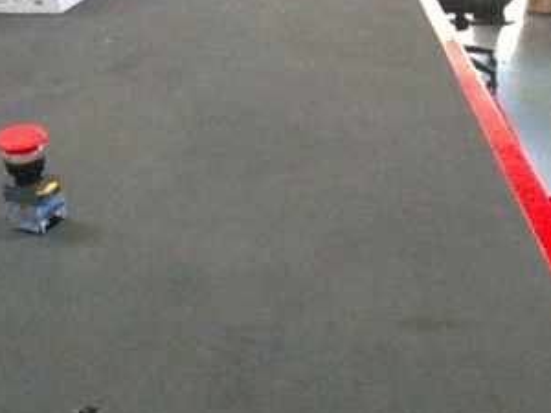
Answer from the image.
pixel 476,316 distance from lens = 48.8 centimeters.
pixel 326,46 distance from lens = 109.6 centimeters.
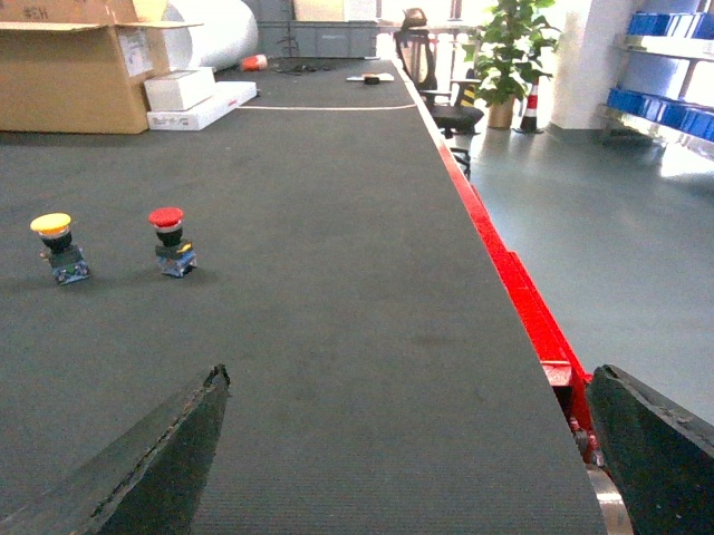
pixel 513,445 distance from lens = 34.7 centimeters.
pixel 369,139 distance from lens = 113.1 centimeters.
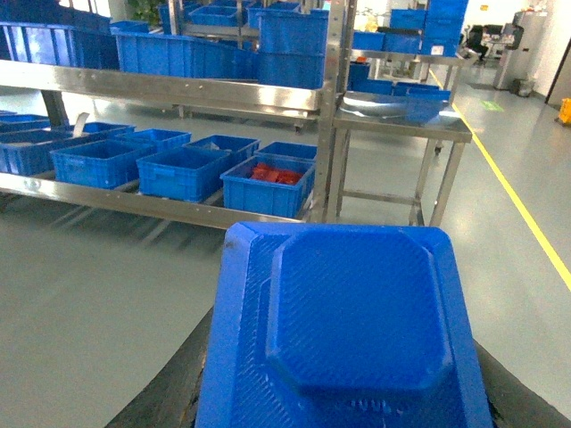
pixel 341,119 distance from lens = 148.1 centimeters.
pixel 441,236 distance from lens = 7.1 centimeters.
